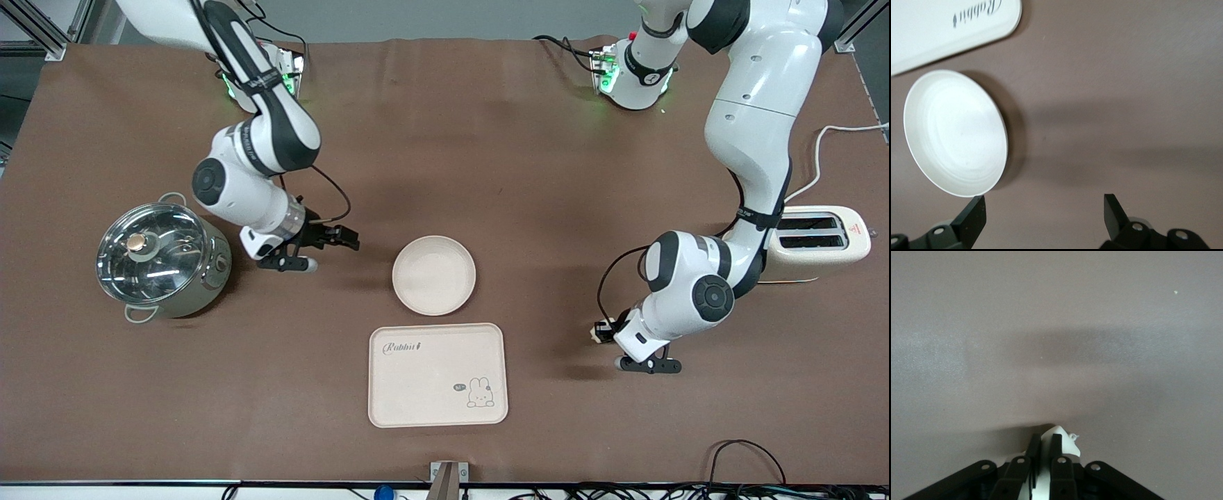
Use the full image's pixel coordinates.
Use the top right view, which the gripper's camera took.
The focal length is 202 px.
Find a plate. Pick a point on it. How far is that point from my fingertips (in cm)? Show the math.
Where the fingertips would meet: at (1045, 198), depth ~ 16.4 cm
Plate: at (953, 132), depth ~ 33.0 cm
Forward = object depth - fingertip depth = 33.0 - 16.4 = 16.6 cm
Right of the fingertips ~ -16.3 cm
Down from the fingertips ~ -4.8 cm
Straight-line distance = sqrt(forward**2 + right**2 + down**2) = sqrt(16.6**2 + (-16.3)**2 + (-4.8)**2) = 23.8 cm
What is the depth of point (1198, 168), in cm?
21.9
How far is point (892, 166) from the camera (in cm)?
41.2
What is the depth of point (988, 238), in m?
0.356
